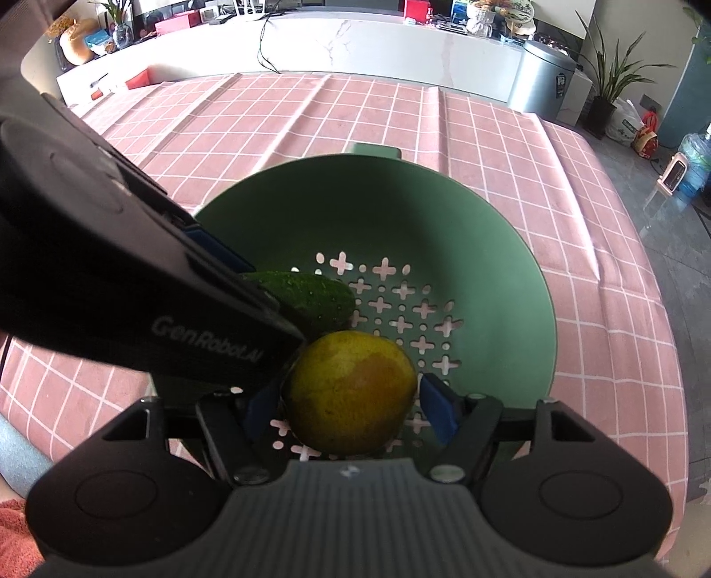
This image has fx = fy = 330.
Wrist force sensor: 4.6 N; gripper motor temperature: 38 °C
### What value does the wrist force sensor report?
4.6 N

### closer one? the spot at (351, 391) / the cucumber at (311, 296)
The spot at (351, 391), I think.

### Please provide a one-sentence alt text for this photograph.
A black gripper is positioned over a green perforated bowl holding a round yellowish-green fruit and a bumpy dark green item.

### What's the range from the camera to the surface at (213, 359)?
Looks like 6.2 cm.

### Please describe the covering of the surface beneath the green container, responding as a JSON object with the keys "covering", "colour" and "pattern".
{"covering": "tablecloth", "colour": "pink", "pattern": "white grid lines"}

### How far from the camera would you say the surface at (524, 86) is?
108.6 cm from the camera.

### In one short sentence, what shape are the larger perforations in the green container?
The larger perforations are shaped like plus signs.

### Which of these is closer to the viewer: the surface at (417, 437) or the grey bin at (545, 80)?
The surface at (417, 437) sits closer.

